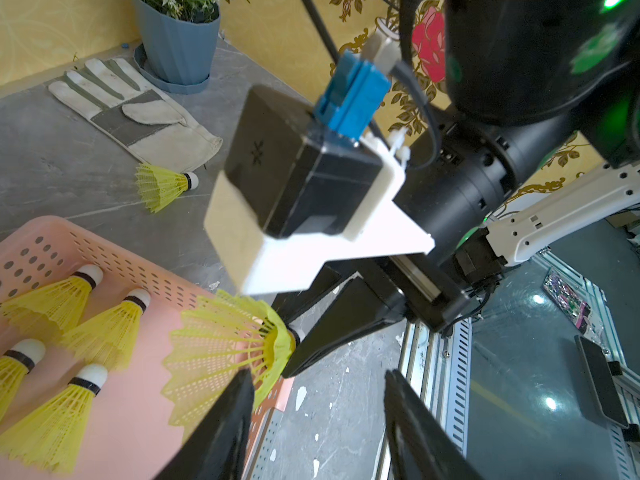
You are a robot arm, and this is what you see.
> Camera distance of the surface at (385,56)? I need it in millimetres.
65
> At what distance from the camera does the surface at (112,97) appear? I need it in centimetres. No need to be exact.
44
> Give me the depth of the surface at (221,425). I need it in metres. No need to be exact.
0.07
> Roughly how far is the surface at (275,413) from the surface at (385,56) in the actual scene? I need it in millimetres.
289
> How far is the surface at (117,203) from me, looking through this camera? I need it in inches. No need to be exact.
14
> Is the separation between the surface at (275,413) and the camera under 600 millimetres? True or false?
true
